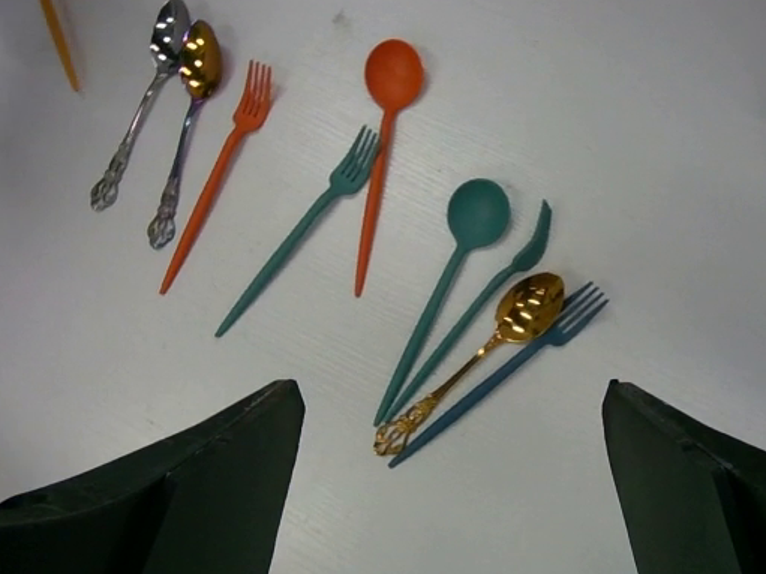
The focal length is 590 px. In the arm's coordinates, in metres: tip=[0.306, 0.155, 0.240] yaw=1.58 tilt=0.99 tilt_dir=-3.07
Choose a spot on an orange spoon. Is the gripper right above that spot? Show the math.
Orange spoon: pixel (381, 150)
Going straight down, the gripper lands at: (493, 389)
Gap right in the image ≈ -0.074 m
Gap up in the image ≈ 0.162 m
Image right, in the arm's axes = (cos(yaw), sin(yaw)) = (cos(1.58), sin(1.58)) = (-0.009, 1.000)
Image up, in the arm's axes = (-sin(yaw), cos(yaw)) = (-1.000, -0.009)
Move = gap right × image right + gap up × image up = -0.074 × (-0.009, 1.000) + 0.162 × (-1.000, -0.009) = (-0.161, -0.075) m
Target = tip + move = (0.306, 0.155) + (-0.161, -0.075) = (0.145, 0.080) m
Distance to move = √((-0.161)² + (-0.075)²) = 0.178 m
Lined up (within 0.02 m)? 0.178 ≥ 0.02, so no
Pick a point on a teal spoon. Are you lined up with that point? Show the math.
Teal spoon: pixel (447, 275)
Going straight down, the gripper lands at: (493, 389)
Gap right in the image ≈ -0.028 m
Gap up in the image ≈ 0.074 m
Image right, in the arm's axes = (cos(yaw), sin(yaw)) = (cos(1.58), sin(1.58)) = (-0.009, 1.000)
Image up, in the arm's axes = (-sin(yaw), cos(yaw)) = (-1.000, -0.009)
Move = gap right × image right + gap up × image up = -0.028 × (-0.009, 1.000) + 0.074 × (-1.000, -0.009) = (-0.074, -0.029) m
Target = tip + move = (0.306, 0.155) + (-0.074, -0.029) = (0.232, 0.126) m
Distance to move = √((-0.074)² + (-0.029)²) = 0.079 m
Lined up (within 0.02 m)? 0.079 ≥ 0.02, so no
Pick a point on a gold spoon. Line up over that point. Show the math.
Gold spoon: pixel (492, 343)
Going straight down, the gripper lands at: (493, 389)
Gap right in the image ≈ -0.001 m
Gap up in the image ≈ 0.029 m
Image right, in the arm's axes = (cos(yaw), sin(yaw)) = (cos(1.58), sin(1.58)) = (-0.009, 1.000)
Image up, in the arm's axes = (-sin(yaw), cos(yaw)) = (-1.000, -0.009)
Move = gap right × image right + gap up × image up = -0.001 × (-0.009, 1.000) + 0.029 × (-1.000, -0.009) = (-0.029, -0.001) m
Target = tip + move = (0.306, 0.155) + (-0.029, -0.001) = (0.277, 0.154) m
Distance to move = √((-0.029)² + (-0.001)²) = 0.029 m
Lined up before moving (within 0.02 m)? 0.029 ≥ 0.02, so no
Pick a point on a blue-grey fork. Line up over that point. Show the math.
Blue-grey fork: pixel (522, 360)
Going straight down, the gripper lands at: (493, 389)
Gap right in the image ≈ 0.019 m
Gap up in the image ≈ 0.018 m
Image right, in the arm's axes = (cos(yaw), sin(yaw)) = (cos(1.58), sin(1.58)) = (-0.009, 1.000)
Image up, in the arm's axes = (-sin(yaw), cos(yaw)) = (-1.000, -0.009)
Move = gap right × image right + gap up × image up = 0.019 × (-0.009, 1.000) + 0.018 × (-1.000, -0.009) = (-0.018, 0.019) m
Target = tip + move = (0.306, 0.155) + (-0.018, 0.019) = (0.288, 0.174) m
Distance to move = √((-0.018)² + 0.019²) = 0.026 m
Lined up before moving (within 0.02 m)? 0.026 ≥ 0.02, so no
